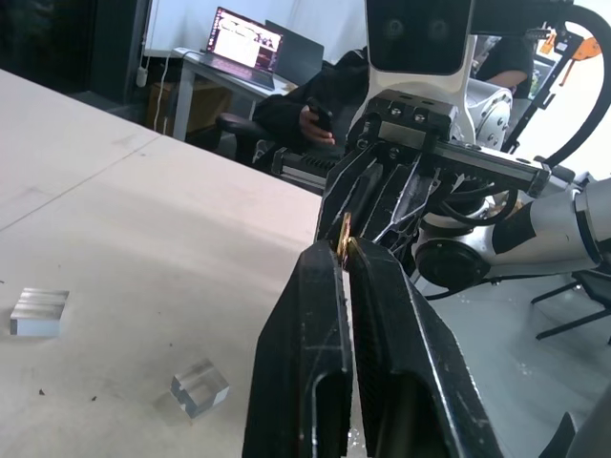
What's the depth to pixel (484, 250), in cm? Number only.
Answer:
33.2
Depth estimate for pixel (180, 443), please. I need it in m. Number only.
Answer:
0.237
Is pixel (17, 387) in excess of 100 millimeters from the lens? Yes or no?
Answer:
yes
